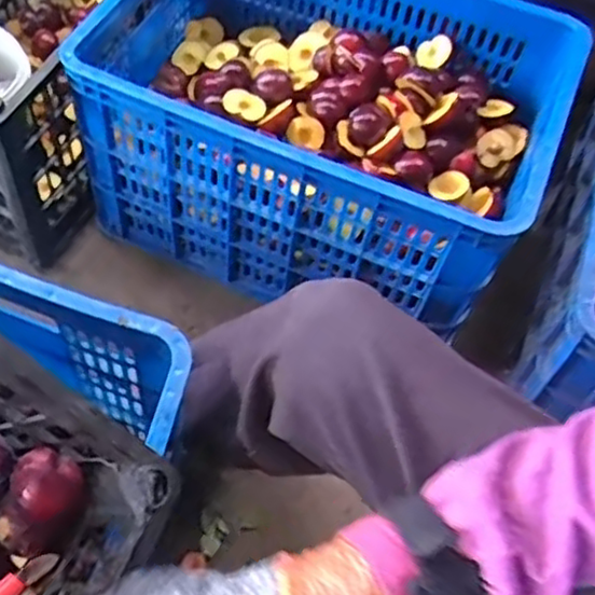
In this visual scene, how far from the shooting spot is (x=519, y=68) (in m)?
0.97

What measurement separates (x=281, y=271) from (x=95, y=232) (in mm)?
285

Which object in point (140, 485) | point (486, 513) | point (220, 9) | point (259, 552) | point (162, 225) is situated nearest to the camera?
point (486, 513)

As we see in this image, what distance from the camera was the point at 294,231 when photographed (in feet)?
2.81

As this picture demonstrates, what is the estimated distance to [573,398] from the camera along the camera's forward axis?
740 millimetres

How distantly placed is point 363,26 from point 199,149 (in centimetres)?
35.3

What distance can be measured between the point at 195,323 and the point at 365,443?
1.680 ft

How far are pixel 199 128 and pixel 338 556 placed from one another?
0.54 meters

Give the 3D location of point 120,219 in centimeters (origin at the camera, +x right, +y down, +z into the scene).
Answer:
(-25.0, -11.0, 100.3)

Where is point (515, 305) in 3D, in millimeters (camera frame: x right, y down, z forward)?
(301, 11, 1047)

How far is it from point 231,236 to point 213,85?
0.20m

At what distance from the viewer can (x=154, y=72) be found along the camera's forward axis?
1.04m

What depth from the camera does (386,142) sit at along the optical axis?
86.5 cm

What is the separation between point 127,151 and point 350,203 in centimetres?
29.5

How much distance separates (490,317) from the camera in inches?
44.64

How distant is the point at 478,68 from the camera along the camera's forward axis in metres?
1.02

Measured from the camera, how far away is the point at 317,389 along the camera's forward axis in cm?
49.7

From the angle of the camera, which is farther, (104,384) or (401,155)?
(401,155)

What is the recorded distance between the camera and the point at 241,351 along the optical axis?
1.915 ft

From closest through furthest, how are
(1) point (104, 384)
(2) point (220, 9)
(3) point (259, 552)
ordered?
(1) point (104, 384) → (3) point (259, 552) → (2) point (220, 9)

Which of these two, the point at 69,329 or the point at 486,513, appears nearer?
the point at 486,513

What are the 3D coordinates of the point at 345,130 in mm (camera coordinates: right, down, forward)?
(55, -197, 865)

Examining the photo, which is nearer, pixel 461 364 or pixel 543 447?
pixel 543 447
